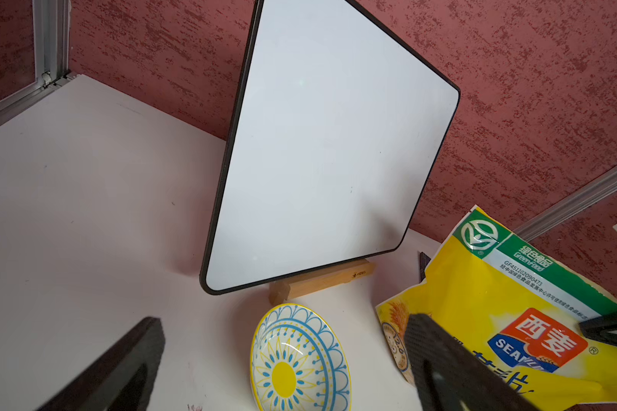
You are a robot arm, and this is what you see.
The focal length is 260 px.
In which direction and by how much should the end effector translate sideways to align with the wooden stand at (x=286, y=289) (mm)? right: 2 mm
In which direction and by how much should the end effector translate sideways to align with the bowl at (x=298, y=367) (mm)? right: 17 mm
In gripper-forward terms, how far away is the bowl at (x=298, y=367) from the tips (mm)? 119 mm
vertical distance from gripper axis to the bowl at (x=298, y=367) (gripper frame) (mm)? down: 238 mm
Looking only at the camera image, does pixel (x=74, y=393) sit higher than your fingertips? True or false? false
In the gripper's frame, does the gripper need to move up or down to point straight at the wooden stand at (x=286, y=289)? down
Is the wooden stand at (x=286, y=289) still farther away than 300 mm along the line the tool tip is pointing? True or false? false
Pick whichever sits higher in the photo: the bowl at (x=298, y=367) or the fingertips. the fingertips
